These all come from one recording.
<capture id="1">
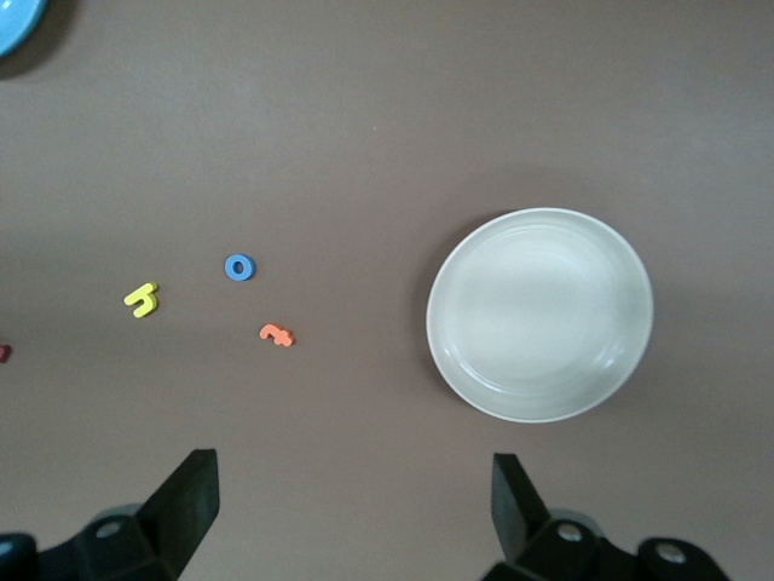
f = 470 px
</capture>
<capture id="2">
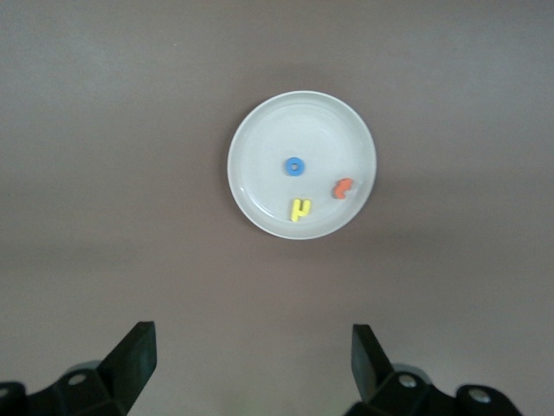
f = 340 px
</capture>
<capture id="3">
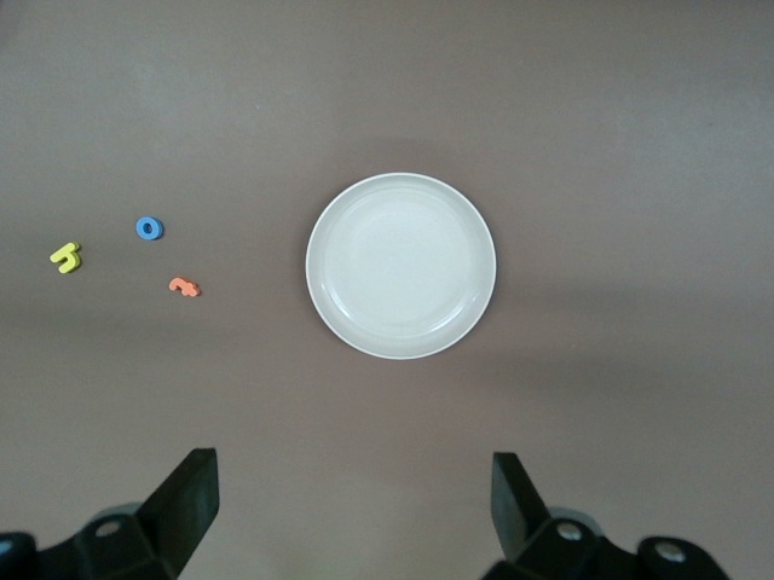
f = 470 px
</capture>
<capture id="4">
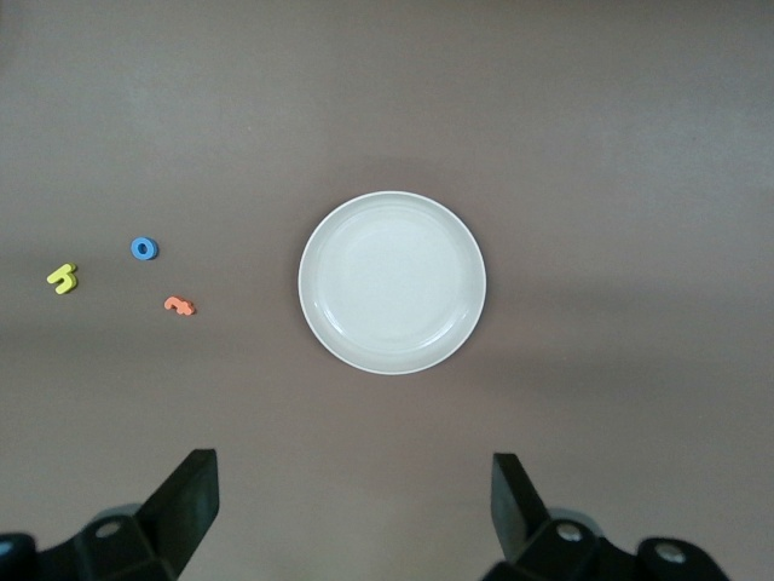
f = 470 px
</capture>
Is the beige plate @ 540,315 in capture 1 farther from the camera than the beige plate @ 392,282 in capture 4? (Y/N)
N.
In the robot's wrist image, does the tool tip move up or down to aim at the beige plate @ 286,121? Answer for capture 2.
up
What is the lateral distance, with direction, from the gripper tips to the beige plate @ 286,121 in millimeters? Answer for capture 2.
23 to the right
